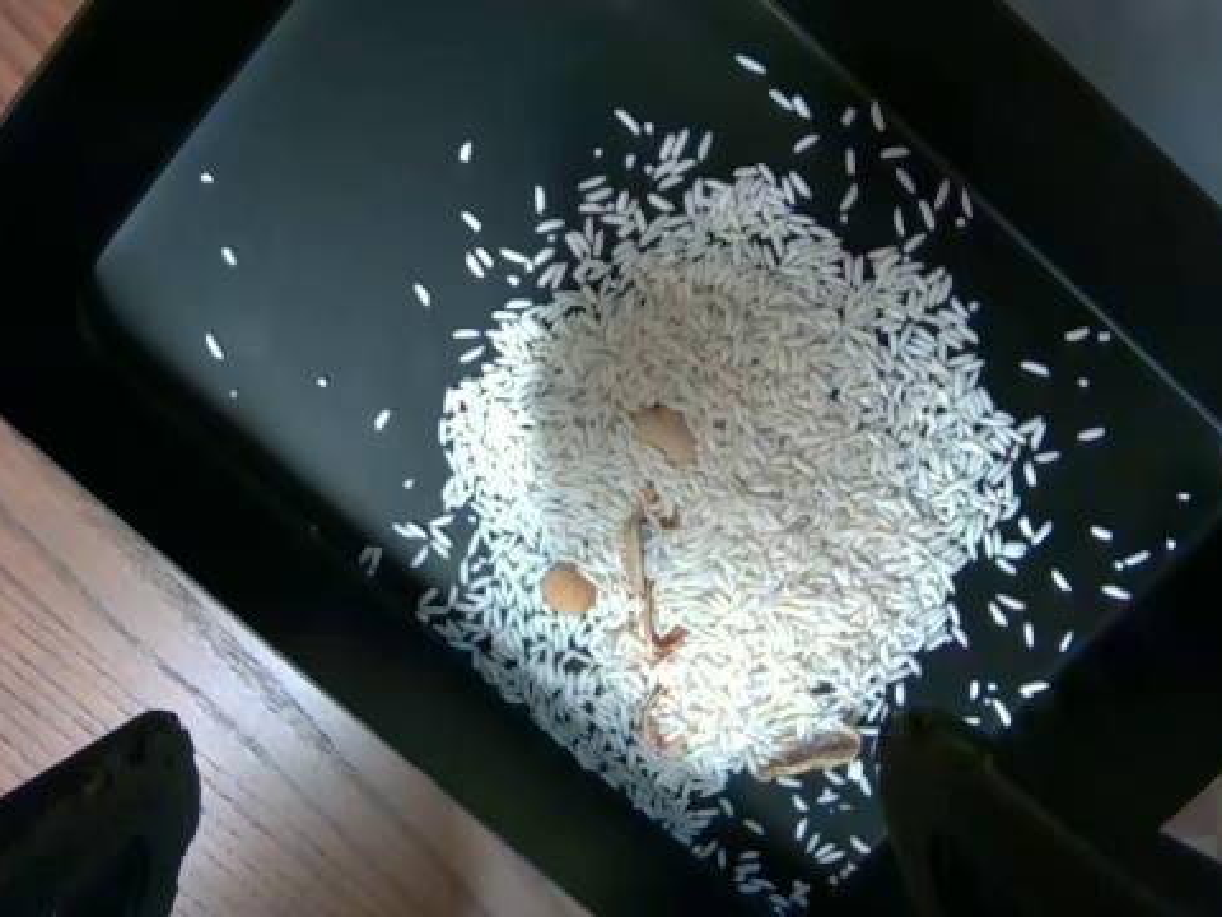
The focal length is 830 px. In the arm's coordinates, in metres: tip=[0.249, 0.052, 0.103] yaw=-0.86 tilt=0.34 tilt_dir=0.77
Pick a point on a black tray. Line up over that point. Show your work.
Black tray: pixel (1098, 243)
Where the gripper would land: (536, 546)
Gap right in the picture ≈ 0.122 m
Gap up in the picture ≈ 0.072 m
Picture right, in the arm's axes = (cos(yaw), sin(yaw)) = (cos(-0.86), sin(-0.86)) = (0.652, -0.758)
Picture up, in the arm's axes = (-sin(yaw), cos(yaw)) = (0.758, 0.652)
Move = gap right × picture right + gap up × picture up = 0.122 × (0.652, -0.758) + 0.072 × (0.758, 0.652) = (0.134, -0.046) m
Target = tip + move = (0.249, 0.052) + (0.134, -0.046) = (0.383, 0.006) m
Length of the move = √(0.134² + (-0.046)²) = 0.142 m
Lined up before the move (within 0.02 m)? 0.142 ≥ 0.02, so no
